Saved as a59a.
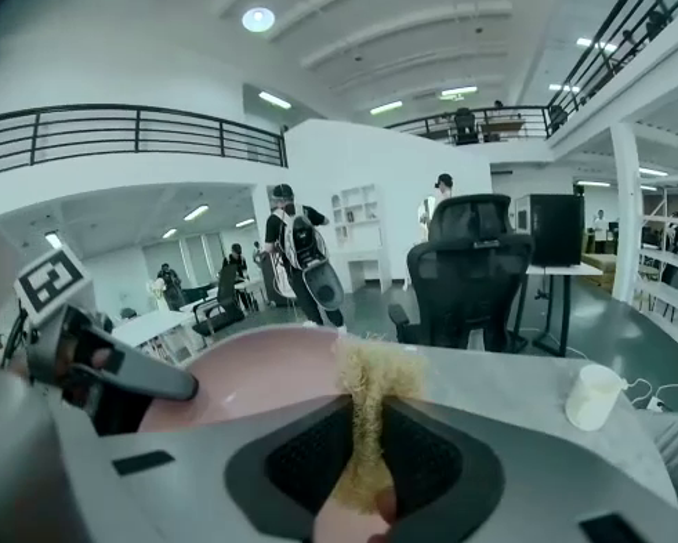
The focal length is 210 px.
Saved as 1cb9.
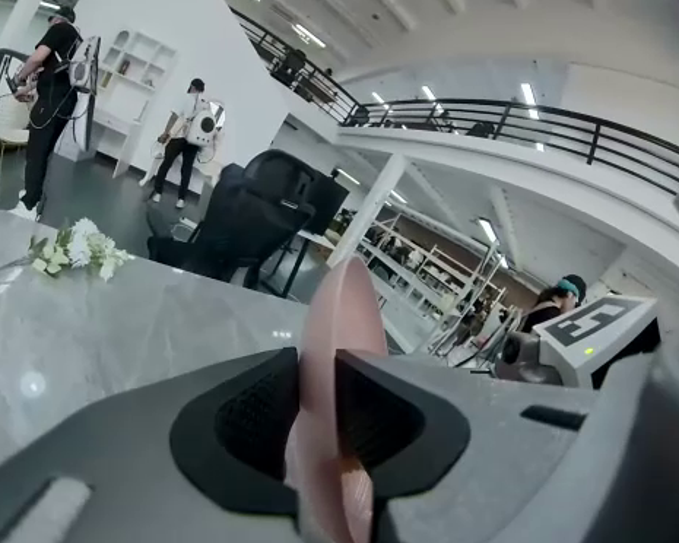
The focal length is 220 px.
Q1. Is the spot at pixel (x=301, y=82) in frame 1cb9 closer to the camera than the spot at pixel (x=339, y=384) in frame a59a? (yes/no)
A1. No.

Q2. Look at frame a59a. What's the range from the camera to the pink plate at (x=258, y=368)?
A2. 18.4 centimeters.

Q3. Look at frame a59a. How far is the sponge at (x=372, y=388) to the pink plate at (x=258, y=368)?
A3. 13.4 centimeters.

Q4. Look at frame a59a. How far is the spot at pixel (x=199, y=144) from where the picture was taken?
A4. 288.2 centimeters.

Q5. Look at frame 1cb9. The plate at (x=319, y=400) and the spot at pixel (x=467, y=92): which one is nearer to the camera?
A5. The plate at (x=319, y=400).

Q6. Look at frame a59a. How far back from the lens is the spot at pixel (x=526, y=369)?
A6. 34.5 centimeters.

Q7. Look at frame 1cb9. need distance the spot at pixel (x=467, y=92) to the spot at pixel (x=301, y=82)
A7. 350.4 centimeters.

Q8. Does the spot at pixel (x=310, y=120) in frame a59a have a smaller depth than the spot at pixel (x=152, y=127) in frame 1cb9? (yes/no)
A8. No.

